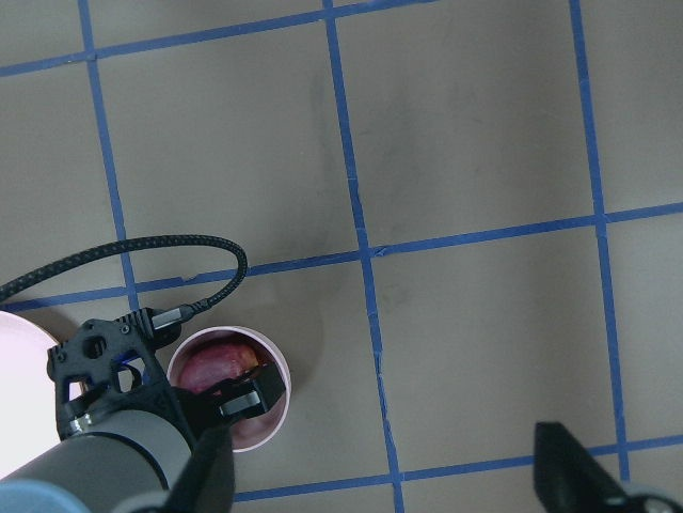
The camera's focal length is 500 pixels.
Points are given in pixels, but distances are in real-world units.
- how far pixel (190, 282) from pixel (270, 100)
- 0.202 metres
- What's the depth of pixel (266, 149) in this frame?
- 0.498 metres
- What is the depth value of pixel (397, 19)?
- 0.483 metres
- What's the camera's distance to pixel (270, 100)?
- 0.493 metres
